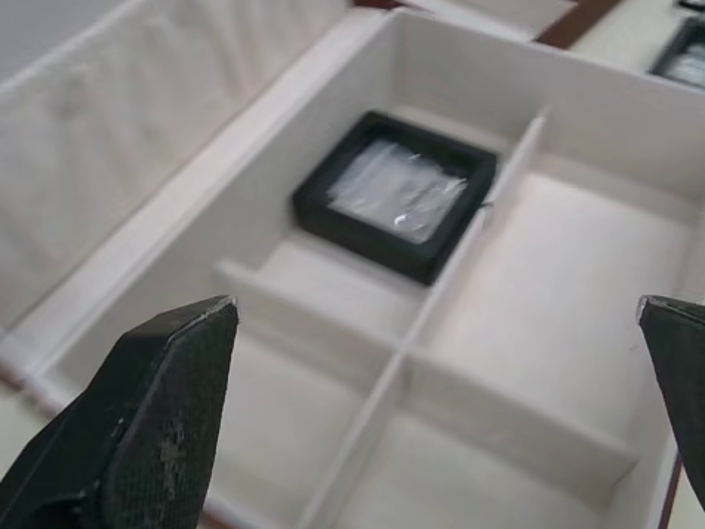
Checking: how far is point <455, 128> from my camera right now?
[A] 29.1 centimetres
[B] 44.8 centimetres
A

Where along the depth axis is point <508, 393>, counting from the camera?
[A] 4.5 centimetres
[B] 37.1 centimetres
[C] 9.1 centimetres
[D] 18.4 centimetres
D

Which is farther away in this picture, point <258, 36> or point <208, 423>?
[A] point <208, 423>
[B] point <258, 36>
B

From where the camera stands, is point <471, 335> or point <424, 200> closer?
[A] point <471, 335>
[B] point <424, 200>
A

